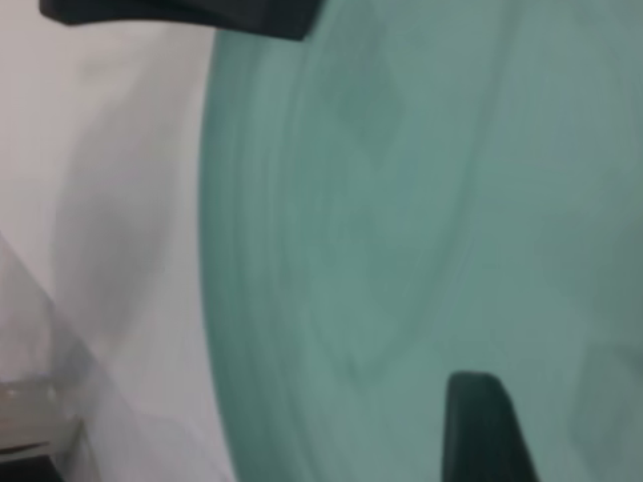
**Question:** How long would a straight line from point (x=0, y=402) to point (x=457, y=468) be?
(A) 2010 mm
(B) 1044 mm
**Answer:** (B) 1044 mm

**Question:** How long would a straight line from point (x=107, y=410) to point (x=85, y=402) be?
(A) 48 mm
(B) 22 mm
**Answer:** (A) 48 mm

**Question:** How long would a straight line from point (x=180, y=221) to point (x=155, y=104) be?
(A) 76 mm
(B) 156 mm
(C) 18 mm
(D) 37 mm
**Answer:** (A) 76 mm

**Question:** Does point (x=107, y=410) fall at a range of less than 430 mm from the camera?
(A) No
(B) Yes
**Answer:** (A) No

